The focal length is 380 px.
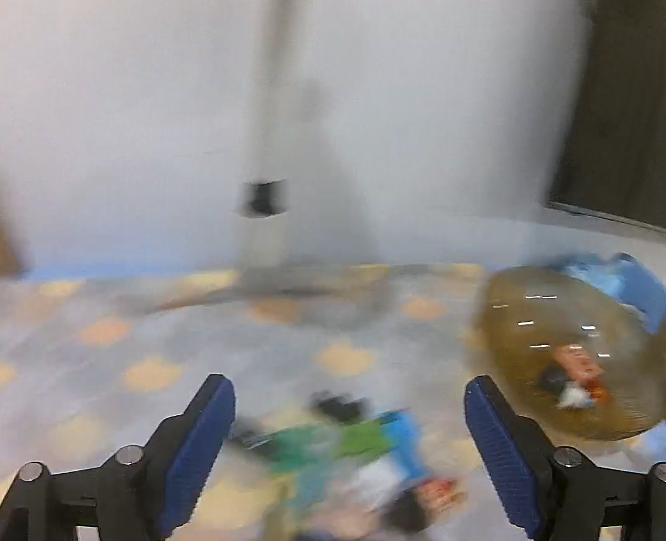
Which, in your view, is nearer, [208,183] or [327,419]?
[327,419]

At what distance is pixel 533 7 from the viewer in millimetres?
354

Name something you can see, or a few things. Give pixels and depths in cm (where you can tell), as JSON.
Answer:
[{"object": "clear amber bowl", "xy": [508, 313]}, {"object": "lamp pole", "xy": [277, 116], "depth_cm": 32.0}]

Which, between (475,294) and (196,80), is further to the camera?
(475,294)

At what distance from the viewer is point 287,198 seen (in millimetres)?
446

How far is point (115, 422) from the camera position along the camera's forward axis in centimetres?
26.0

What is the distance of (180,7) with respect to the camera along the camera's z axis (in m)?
0.296

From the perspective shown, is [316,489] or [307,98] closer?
[316,489]

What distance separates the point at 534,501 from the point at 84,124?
47.9cm

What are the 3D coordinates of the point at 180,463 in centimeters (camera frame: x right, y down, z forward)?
(-3.4, 4.3, 7.1)

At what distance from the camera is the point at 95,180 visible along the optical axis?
37.4cm

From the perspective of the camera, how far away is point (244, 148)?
402 mm

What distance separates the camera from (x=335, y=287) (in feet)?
1.417

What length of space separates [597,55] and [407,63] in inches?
9.33

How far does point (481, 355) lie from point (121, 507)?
40.5 centimetres

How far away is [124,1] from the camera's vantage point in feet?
0.901

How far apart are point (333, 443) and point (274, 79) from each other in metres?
0.312

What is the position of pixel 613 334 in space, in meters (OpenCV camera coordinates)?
(0.370, 0.083, 0.391)
